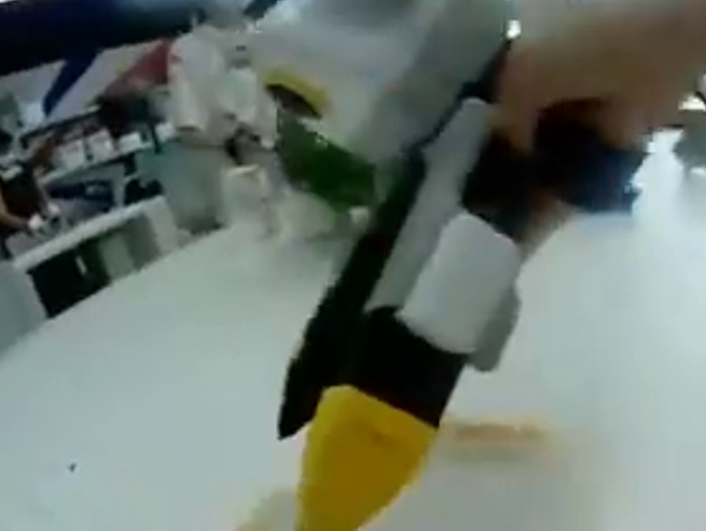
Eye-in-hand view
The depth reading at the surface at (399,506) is 26.3cm.
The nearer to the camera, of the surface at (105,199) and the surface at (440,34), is the surface at (440,34).
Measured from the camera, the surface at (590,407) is 30.5cm away.
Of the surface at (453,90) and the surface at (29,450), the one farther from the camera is the surface at (29,450).
